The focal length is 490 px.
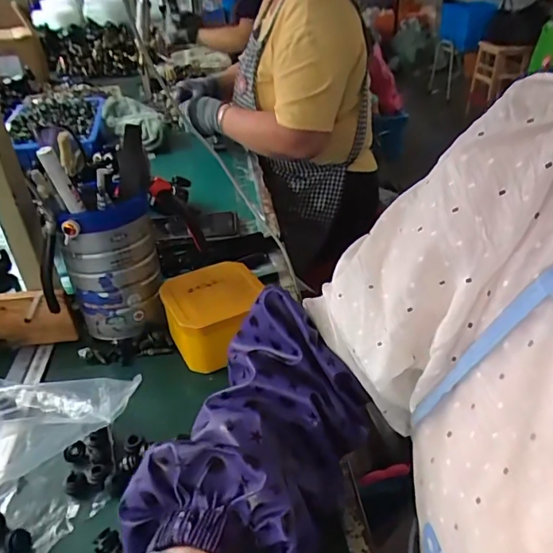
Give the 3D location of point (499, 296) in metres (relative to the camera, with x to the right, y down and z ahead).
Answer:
(0.102, 0.009, 0.224)

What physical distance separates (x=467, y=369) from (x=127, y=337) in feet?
1.33

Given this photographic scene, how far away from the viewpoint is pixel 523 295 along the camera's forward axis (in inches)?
8.48

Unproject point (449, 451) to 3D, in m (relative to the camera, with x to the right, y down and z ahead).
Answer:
(0.086, 0.087, 0.242)

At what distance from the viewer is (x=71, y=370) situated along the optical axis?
51.6 centimetres

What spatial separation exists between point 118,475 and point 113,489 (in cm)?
1.0

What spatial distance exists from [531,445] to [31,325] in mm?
510

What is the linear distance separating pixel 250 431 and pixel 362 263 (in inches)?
4.74

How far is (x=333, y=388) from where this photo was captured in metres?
0.32

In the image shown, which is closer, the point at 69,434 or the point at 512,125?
the point at 512,125

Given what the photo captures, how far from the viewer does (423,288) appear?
247 mm

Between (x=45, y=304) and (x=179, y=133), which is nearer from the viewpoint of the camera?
(x=45, y=304)

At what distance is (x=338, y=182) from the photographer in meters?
1.07

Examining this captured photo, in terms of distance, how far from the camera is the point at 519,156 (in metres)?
0.22

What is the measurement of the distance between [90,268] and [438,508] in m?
0.40

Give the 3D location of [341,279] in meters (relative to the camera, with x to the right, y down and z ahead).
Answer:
(0.040, 0.002, 0.303)

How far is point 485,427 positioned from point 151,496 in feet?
0.56

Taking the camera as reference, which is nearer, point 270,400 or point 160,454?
point 160,454

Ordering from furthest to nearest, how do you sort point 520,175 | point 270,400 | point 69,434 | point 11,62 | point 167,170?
point 11,62
point 167,170
point 69,434
point 270,400
point 520,175

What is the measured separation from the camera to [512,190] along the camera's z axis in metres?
0.22

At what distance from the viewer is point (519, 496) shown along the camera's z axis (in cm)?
19.8

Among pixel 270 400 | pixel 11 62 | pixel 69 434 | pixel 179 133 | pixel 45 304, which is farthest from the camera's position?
pixel 11 62

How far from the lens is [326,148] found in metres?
0.99
